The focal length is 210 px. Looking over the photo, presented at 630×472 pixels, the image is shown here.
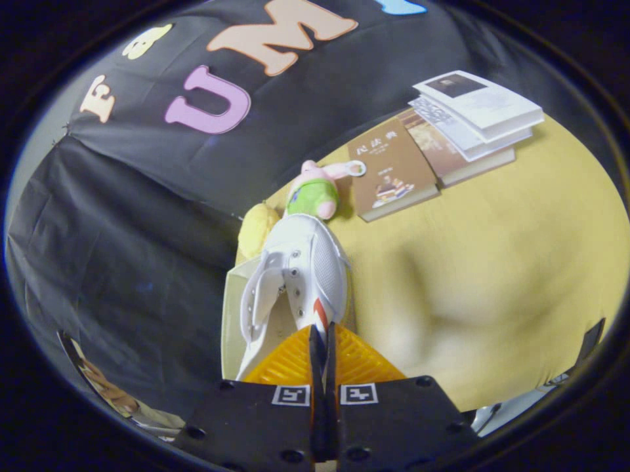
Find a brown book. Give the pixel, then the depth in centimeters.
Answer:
(392,174), 38.9 centimeters

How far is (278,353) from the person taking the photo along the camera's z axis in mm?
103

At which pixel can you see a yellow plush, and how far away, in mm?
(257, 229), 582 mm

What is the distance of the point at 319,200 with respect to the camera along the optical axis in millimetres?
436

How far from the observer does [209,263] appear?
2.815 ft

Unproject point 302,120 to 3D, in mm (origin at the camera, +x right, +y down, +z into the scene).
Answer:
(-48, -476, 668)

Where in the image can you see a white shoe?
[300, 275]

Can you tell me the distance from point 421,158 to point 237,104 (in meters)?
0.647

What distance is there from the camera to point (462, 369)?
0.188 m

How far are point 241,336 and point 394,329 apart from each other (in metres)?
0.283

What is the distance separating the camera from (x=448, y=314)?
0.247 m

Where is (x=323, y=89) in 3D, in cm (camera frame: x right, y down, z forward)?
(2.1, -55.4, 55.0)

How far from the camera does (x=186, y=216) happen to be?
2.872 feet

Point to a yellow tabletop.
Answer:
(490, 262)

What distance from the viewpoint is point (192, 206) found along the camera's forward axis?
916 millimetres

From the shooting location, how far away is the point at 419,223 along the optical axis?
34.5 centimetres

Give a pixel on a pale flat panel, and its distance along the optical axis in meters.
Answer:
(233, 321), 0.368 meters

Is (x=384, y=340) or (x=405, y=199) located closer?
(x=384, y=340)

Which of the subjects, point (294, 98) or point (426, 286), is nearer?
point (426, 286)

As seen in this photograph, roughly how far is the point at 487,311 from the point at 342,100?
76.3 centimetres

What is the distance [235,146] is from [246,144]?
0.048m
